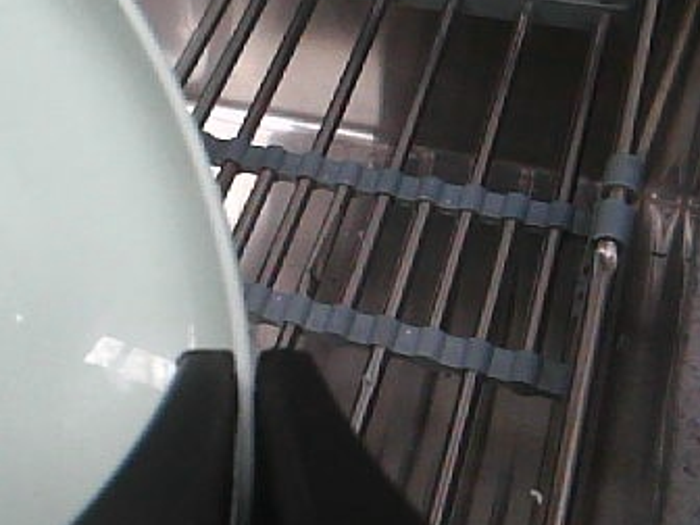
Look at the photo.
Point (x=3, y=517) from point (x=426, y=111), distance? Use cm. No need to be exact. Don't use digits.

Thirty-five centimetres.

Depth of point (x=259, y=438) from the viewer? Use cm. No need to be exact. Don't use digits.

Ten centimetres.

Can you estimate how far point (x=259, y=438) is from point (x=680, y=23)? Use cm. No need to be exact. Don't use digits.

Thirty-six centimetres.

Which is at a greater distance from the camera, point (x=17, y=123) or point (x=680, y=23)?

Point (x=680, y=23).

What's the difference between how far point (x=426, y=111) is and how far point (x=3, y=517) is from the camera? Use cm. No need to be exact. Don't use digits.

Thirty-three centimetres.

